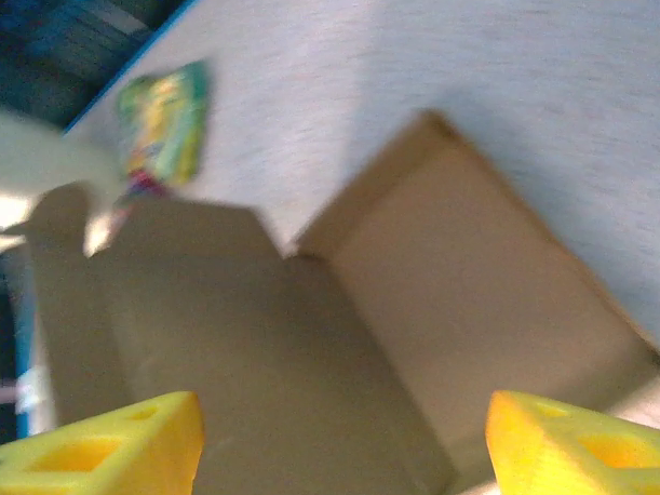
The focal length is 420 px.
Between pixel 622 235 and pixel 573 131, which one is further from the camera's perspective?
pixel 573 131

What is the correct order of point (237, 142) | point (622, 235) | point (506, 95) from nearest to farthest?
point (622, 235), point (506, 95), point (237, 142)

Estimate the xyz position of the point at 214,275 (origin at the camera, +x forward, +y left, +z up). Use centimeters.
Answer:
(25.8, 7.0, -1.7)

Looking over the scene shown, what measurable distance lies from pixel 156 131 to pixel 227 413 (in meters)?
0.375

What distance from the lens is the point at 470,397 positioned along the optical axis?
0.897ft

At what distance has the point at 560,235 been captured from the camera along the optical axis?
256mm

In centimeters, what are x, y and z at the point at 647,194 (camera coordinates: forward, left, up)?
(23.2, -17.8, 3.0)

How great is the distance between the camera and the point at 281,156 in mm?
403

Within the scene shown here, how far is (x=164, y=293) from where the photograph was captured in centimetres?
22.6

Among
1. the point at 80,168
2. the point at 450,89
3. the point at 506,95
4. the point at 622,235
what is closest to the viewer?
the point at 622,235

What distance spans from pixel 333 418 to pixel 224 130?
33.4 centimetres

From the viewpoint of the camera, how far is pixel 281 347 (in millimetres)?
254

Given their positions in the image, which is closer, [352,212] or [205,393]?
[205,393]

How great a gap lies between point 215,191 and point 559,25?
1.106ft

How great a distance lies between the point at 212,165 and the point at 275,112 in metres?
0.099

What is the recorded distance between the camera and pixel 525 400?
82 mm

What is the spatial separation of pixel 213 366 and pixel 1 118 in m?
0.428

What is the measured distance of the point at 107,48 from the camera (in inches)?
23.82

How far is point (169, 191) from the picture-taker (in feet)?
1.637

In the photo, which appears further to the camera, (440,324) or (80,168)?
(80,168)

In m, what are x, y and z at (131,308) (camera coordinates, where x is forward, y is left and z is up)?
(0.208, 0.097, -0.030)

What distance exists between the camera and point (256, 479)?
0.616 ft

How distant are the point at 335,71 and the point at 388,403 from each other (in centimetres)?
28.1
